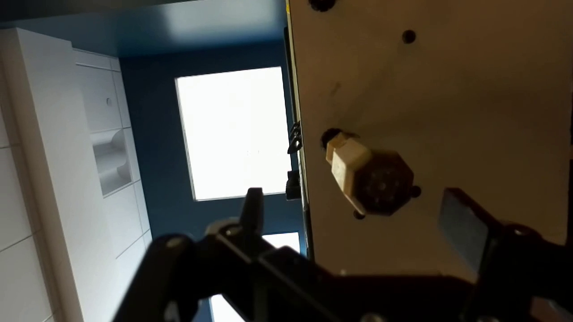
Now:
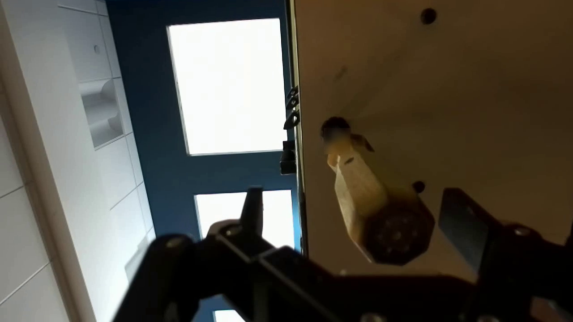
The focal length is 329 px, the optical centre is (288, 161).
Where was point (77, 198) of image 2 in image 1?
[83, 247]
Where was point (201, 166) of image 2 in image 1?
[207, 211]
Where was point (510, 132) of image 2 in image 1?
[496, 136]
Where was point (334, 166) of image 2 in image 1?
[331, 159]
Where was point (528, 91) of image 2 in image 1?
[508, 98]
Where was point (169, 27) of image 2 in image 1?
[177, 79]
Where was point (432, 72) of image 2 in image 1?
[418, 84]
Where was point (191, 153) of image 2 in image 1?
[198, 198]
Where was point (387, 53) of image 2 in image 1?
[376, 69]
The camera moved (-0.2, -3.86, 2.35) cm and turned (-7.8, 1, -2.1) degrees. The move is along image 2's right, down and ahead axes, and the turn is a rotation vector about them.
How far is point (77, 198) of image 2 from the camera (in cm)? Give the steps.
Match in image 1: (83, 247)
Lens distortion: small
Corrected for the turn = (83, 247) rotated by (7.8, -1, 2.1) degrees = (78, 194)
Shift in y = 194 - 198 = -4 px, too small to triangulate
Estimated depth ≈ 264.1 cm
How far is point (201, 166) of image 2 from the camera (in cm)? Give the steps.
Match in image 1: (207, 211)
Lens distortion: small
Corrected for the turn = (207, 211) rotated by (7.8, -1, 2.1) degrees = (201, 163)
Shift in y = 163 - 166 = -3 px, too small to triangulate
Estimated depth ≈ 398.6 cm
